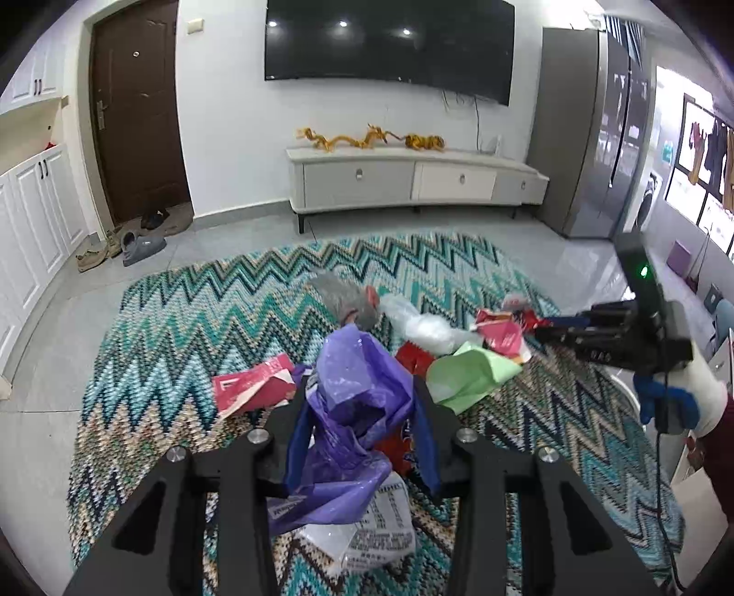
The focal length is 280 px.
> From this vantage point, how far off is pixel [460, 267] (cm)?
about 37.4 cm
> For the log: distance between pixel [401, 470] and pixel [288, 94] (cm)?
about 162.4 cm
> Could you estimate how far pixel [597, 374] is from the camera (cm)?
about 23.5 cm
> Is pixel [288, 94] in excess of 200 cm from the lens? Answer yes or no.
no
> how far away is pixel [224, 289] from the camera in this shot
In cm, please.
about 31.8 cm
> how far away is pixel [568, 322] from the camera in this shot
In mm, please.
about 248 mm
